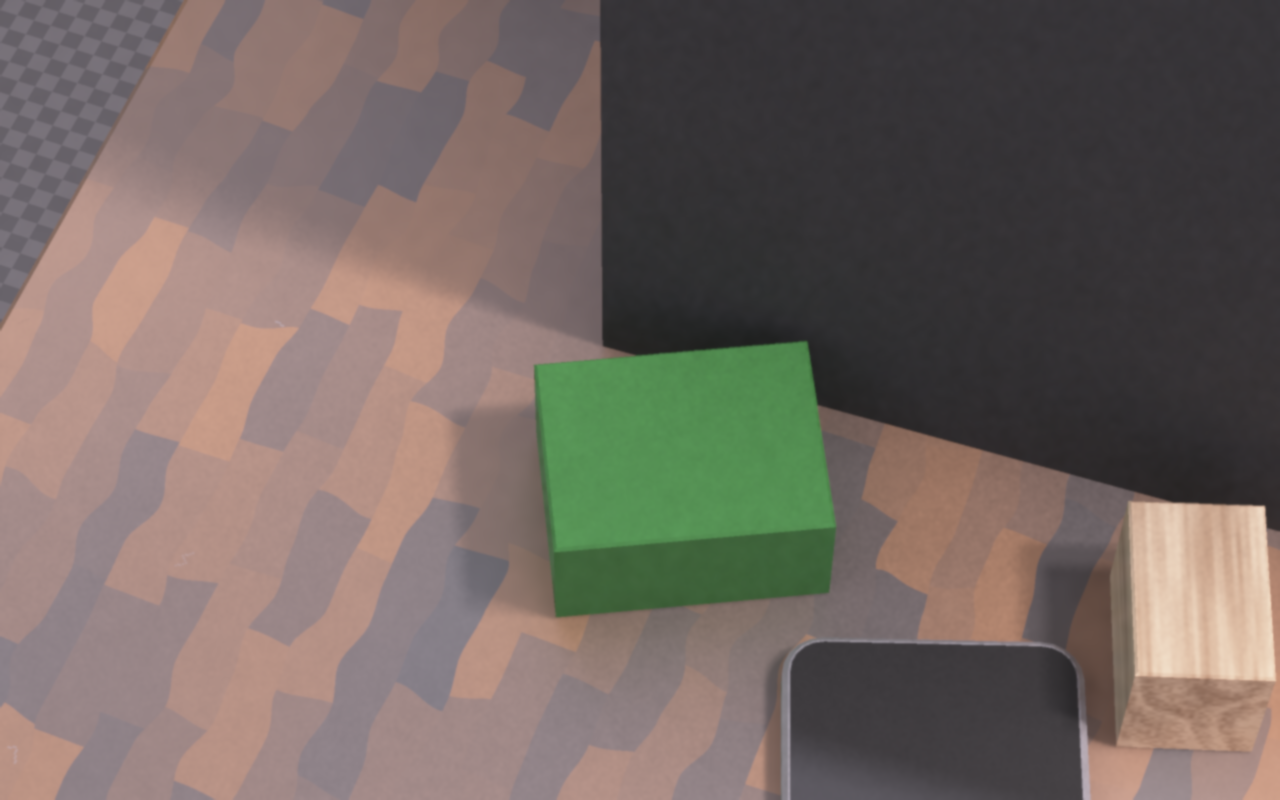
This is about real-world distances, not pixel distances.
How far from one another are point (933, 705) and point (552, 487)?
0.358ft

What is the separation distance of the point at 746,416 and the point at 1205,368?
11.5 cm

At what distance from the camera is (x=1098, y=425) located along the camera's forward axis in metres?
0.89

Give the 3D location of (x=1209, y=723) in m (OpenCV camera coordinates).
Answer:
(0.140, 0.079, 0.857)

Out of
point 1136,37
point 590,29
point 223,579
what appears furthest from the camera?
point 590,29

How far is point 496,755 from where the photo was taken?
86.9 centimetres

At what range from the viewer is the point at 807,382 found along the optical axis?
2.907 feet

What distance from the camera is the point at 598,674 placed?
88.1 centimetres

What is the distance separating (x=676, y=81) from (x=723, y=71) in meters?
0.01

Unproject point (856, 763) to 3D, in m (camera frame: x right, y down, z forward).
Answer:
(0.053, 0.089, 0.859)

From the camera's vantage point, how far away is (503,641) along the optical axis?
0.89m

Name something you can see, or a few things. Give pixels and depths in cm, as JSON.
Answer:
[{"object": "block", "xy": [1191, 626], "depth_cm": 84.4}]

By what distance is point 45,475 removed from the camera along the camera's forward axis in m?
0.91

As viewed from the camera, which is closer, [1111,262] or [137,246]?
[1111,262]

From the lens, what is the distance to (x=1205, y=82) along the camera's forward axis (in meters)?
0.77

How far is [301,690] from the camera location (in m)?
0.88

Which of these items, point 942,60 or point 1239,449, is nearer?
point 942,60

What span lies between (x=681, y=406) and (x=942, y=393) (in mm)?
70
